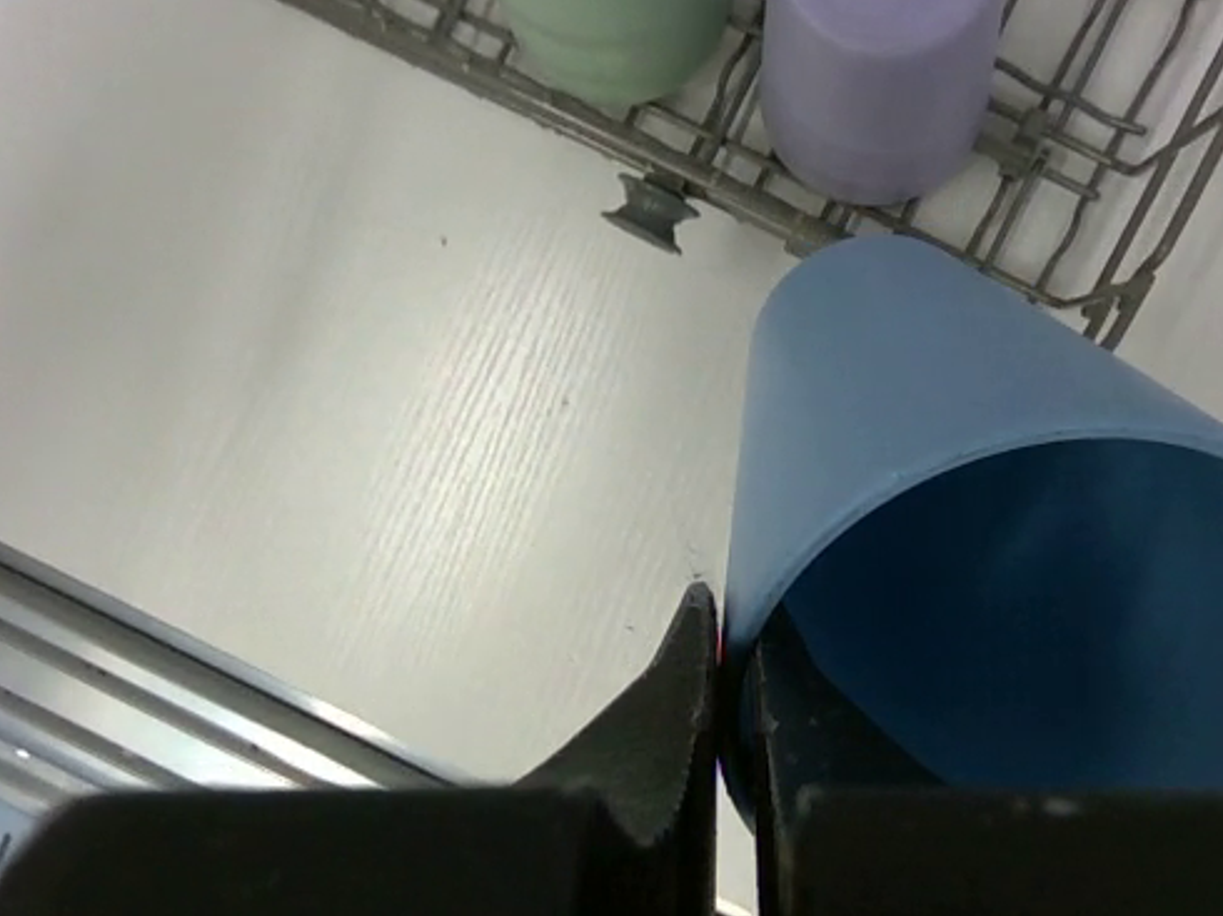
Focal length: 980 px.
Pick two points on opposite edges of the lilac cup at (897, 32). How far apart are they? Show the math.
Real span ≈ 6.6 cm
Endpoints: (766, 21), (997, 42)
Apparent span = sqrt((997 - 766)^2 + (42 - 21)^2) = 232 px
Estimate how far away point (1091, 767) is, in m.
0.15
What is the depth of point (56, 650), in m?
0.43
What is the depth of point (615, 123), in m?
0.38
